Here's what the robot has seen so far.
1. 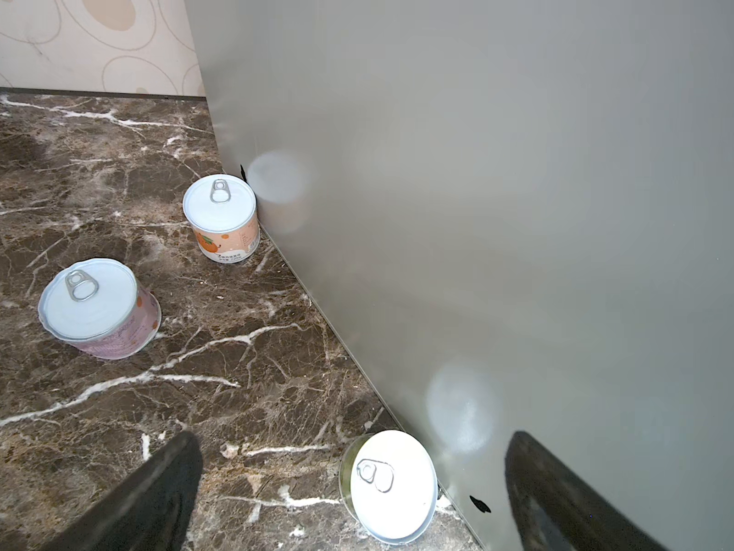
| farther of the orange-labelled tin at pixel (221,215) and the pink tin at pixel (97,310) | orange-labelled tin |
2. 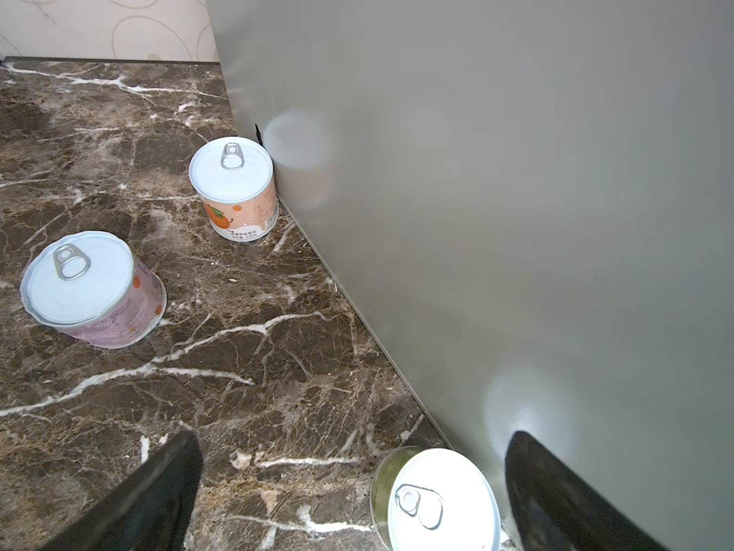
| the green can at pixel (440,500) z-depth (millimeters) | 203 |
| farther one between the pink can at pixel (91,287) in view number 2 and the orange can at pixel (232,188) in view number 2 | orange can |
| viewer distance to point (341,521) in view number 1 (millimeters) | 287 |
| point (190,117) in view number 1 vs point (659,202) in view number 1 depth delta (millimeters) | 370 |
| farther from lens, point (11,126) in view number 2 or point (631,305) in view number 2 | point (11,126) in view number 2 |
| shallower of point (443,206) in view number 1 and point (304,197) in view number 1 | point (443,206) in view number 1 |
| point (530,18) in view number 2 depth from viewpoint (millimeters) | 81 |
